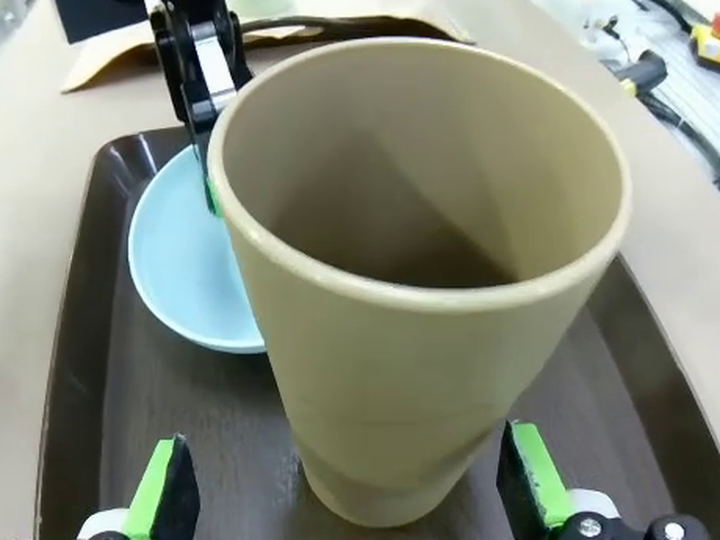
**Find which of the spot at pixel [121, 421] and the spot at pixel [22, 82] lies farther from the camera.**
The spot at pixel [22, 82].

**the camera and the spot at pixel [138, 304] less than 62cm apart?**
Yes.

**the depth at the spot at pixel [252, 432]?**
Approximately 24.0cm.

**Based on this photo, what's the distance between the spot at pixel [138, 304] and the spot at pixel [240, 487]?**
Approximately 11.7cm.

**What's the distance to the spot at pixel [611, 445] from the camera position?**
Approximately 24.0cm.

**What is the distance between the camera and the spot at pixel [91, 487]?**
Approximately 21.3cm.

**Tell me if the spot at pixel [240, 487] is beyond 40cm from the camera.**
No.

